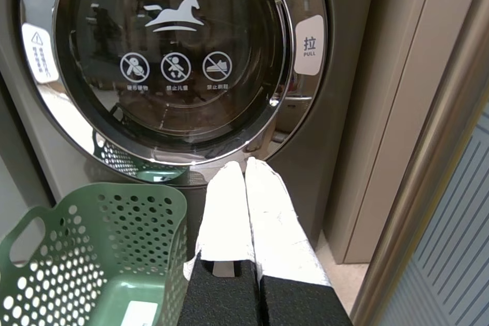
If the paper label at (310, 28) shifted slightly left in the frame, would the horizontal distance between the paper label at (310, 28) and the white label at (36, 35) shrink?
yes
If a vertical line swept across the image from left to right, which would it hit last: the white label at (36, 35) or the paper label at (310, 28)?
the paper label
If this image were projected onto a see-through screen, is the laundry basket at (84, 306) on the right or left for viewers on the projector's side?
left
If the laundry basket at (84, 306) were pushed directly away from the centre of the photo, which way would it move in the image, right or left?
left
